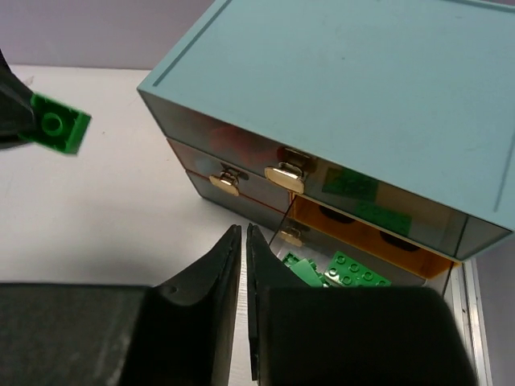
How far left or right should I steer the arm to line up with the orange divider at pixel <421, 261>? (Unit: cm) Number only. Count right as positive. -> +18.4
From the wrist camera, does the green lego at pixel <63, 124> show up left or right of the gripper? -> left
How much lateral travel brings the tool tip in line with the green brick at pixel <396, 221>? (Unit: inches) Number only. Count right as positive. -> +4.9
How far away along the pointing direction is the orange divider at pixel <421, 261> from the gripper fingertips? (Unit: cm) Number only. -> 8.1
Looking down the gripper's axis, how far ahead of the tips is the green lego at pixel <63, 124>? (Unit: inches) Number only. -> 3.3
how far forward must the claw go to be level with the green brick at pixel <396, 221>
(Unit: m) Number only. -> 0.075
